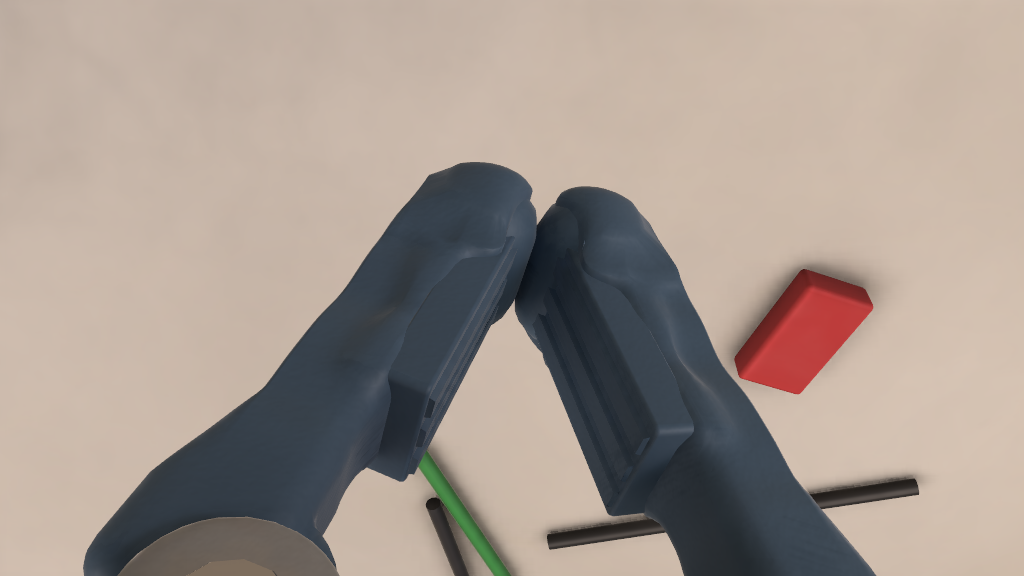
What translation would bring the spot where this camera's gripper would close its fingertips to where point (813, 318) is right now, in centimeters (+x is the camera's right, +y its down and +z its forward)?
(10.7, 1.9, 18.6)

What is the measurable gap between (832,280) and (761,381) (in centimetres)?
4.8

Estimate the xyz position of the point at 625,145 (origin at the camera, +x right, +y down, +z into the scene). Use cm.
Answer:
(3.7, -4.6, 27.7)

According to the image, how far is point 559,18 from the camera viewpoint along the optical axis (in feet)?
0.82

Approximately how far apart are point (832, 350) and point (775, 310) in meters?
0.03

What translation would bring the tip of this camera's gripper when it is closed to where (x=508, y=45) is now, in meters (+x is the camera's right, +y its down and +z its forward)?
(-0.003, -0.065, 0.133)

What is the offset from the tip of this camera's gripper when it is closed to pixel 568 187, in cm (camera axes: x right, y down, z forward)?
(1.7, -2.6, 16.5)

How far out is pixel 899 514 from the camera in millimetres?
403

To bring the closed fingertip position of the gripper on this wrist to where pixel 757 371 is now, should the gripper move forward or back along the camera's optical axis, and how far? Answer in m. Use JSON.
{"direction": "forward", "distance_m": 0.203}

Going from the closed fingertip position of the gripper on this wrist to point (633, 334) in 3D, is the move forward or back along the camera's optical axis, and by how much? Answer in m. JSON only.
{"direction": "back", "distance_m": 0.023}

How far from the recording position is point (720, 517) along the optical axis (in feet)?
0.28

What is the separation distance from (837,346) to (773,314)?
0.03m

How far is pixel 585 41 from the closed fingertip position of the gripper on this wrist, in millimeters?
149

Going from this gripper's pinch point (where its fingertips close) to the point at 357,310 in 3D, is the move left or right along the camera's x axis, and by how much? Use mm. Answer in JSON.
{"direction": "left", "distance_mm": 19}

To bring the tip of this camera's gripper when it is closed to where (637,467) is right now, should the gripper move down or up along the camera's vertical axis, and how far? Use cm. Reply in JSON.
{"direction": "down", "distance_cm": 2.7}

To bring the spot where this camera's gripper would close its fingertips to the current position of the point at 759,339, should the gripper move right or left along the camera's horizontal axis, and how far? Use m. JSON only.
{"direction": "right", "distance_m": 0.091}

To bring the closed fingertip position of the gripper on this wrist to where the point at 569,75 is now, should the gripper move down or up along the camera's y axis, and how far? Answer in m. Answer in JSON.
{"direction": "up", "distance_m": 0.058}

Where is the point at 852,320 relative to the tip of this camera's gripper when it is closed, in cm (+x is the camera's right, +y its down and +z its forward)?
(12.1, 1.9, 18.6)

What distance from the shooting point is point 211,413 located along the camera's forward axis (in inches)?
14.27

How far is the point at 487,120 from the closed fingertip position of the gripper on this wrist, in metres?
0.16
